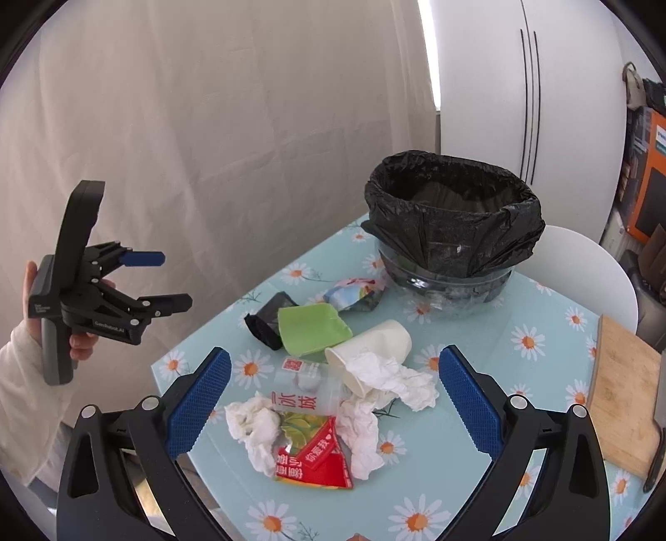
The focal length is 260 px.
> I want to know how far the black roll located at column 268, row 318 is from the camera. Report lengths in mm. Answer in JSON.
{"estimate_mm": 351}
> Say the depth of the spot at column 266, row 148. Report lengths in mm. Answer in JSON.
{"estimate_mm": 584}
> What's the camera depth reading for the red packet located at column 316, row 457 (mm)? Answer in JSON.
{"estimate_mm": 229}
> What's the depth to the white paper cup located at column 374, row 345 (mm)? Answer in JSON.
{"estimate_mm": 285}
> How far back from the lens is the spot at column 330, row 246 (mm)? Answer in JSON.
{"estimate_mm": 545}
